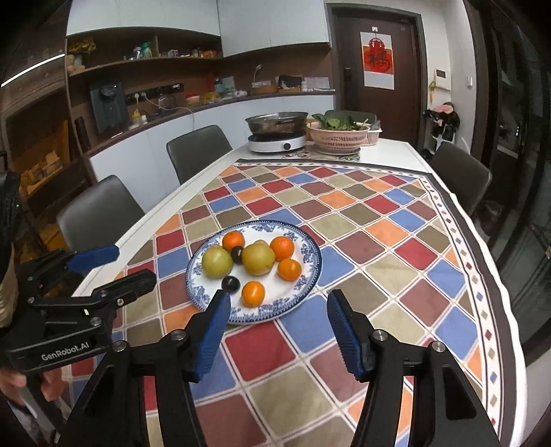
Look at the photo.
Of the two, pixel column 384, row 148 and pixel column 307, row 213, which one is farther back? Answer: pixel column 384, row 148
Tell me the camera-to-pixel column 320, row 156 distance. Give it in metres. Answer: 0.739
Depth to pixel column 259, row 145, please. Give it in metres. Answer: 0.777
